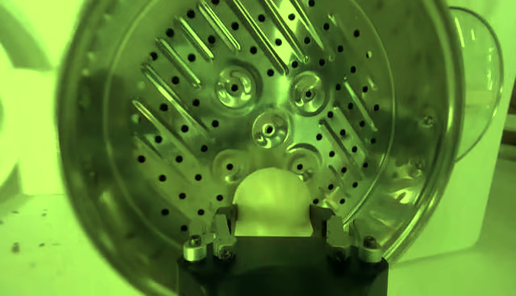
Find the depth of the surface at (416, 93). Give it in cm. 25.6
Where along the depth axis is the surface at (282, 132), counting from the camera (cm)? 25.9
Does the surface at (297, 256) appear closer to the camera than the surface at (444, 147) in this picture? yes
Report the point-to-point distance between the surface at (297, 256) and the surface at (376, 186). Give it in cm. 19.0
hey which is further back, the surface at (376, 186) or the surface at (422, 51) surface at (376, 186)
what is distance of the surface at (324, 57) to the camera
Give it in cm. 25.3
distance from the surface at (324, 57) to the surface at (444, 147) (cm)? 13.5
